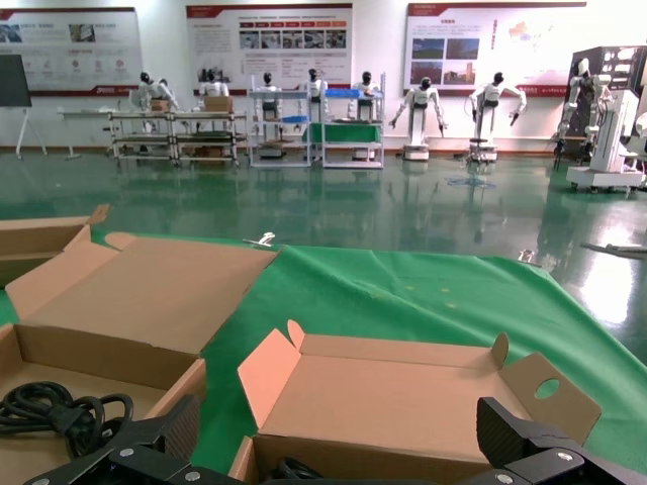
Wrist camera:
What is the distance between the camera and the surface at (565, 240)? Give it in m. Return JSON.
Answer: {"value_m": 2.74}
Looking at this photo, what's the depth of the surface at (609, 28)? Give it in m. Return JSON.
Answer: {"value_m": 4.71}
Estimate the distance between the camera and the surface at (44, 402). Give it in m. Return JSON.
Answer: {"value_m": 0.40}
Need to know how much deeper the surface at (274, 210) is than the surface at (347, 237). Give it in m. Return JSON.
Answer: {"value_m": 0.59}
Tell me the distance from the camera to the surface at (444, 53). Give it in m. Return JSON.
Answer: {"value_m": 5.10}
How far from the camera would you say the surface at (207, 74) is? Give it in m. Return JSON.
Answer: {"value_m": 5.69}
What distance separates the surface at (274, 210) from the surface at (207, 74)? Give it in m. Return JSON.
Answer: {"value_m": 3.39}
